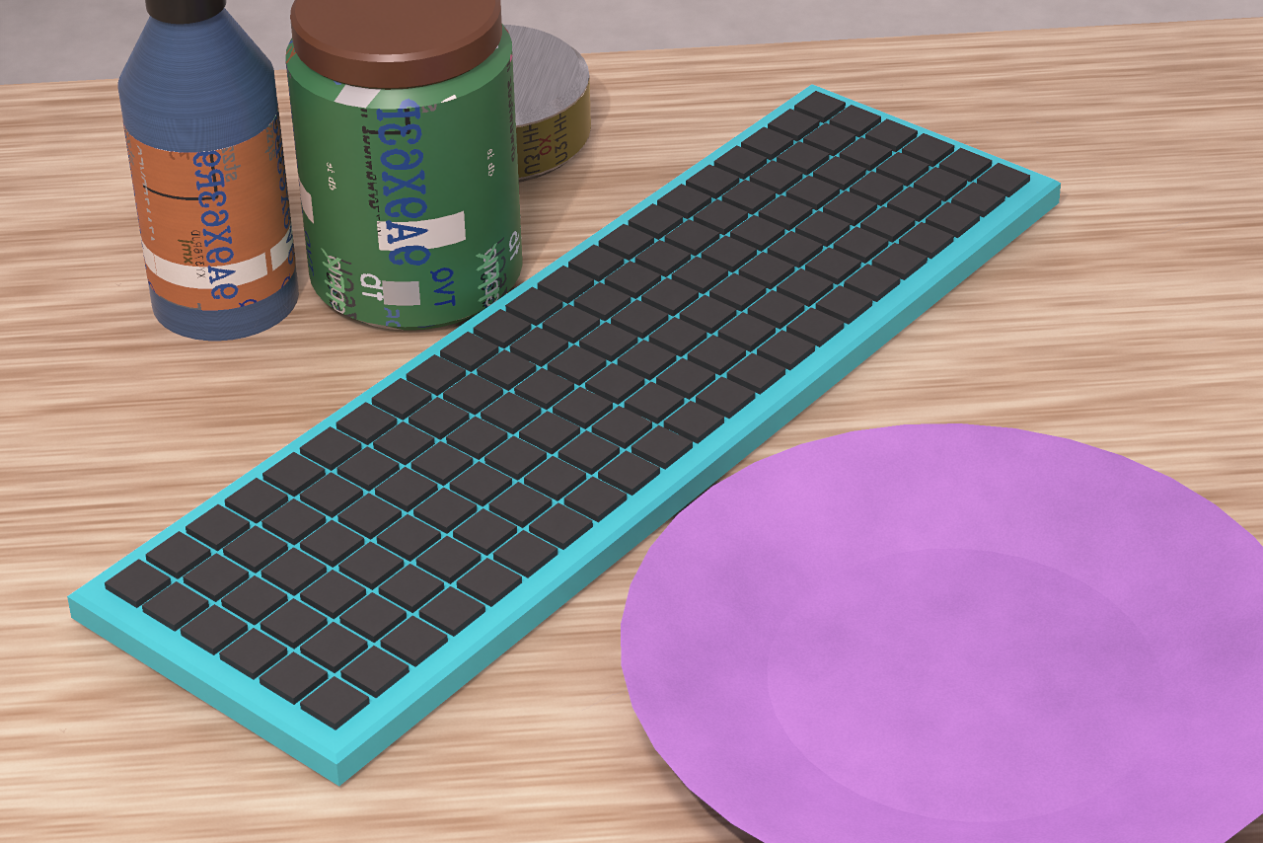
[request] Tell me the distance from the camera to the jar at (406, 157). Answer in a sentence.
[reply] As far as I can tell, the jar at (406, 157) is 100.2 cm from the camera.
[request] The plate at (954, 646) is how far from the camera? Answer in a sentence.
[reply] Relative to the camera, the plate at (954, 646) sits at a depth of 90.4 cm.
[request] How far is the keyboard at (555, 428) from me, looking through this camera? Answer in a sentence.
[reply] The range from the camera to the keyboard at (555, 428) is 98.0 cm.
[request] What's the distance to the spot at pixel (691, 518) from the camera position? Answer in a sentence.
[reply] The spot at pixel (691, 518) appears at a camera distance of 93.2 cm.
[request] Tell me the distance from the viewpoint to the spot at pixel (488, 411). Answer in a sentence.
[reply] Along the camera's viewing axis, the spot at pixel (488, 411) is 98.9 cm out.
[request] Range to the spot at pixel (176, 159)? Answer in a sentence.
[reply] The range from the camera to the spot at pixel (176, 159) is 100.3 cm.
[request] what depth is the spot at pixel (548, 118) at
Answer in a sentence.
[reply] The camera is separated from the spot at pixel (548, 118) by 112.6 cm.
